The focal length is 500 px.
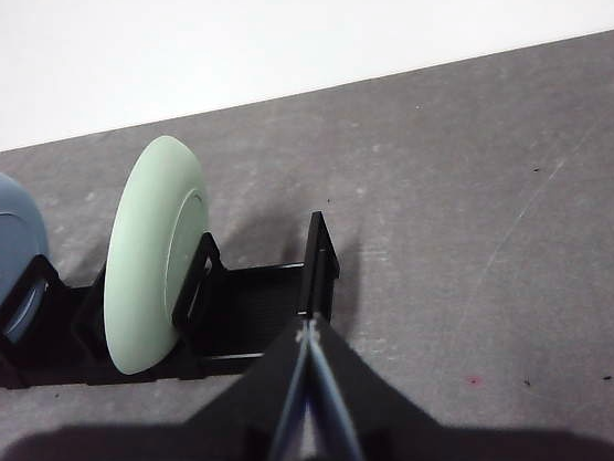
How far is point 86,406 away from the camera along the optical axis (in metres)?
0.454

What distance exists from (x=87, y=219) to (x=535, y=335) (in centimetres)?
57.4

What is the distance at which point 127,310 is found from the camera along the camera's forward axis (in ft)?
1.114

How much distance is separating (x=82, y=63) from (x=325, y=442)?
0.867m

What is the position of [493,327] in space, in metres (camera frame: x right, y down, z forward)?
(0.151, 0.079, 0.405)

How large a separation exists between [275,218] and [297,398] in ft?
1.597

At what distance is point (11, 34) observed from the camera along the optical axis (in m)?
0.796

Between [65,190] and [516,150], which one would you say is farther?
[65,190]

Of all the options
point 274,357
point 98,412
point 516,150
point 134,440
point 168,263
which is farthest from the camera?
point 516,150

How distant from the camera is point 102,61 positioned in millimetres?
813

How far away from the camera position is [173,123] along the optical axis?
84.2 centimetres

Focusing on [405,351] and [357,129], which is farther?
[357,129]

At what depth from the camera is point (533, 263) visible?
1.447 ft

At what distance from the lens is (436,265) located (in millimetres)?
468

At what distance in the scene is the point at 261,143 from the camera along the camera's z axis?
721 mm

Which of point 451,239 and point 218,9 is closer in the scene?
point 451,239

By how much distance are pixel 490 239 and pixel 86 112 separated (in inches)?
28.42

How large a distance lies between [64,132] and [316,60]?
1.572 ft

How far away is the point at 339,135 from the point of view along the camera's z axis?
68.2 centimetres

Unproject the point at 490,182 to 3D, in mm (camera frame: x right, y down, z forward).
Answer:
(196, -51, 532)

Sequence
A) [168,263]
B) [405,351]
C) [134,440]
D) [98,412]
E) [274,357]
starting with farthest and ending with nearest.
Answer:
[98,412] > [405,351] > [168,263] > [274,357] > [134,440]

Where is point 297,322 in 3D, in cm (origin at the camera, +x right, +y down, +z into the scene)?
(-0.2, 2.3, 12.4)

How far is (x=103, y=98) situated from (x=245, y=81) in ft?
0.830
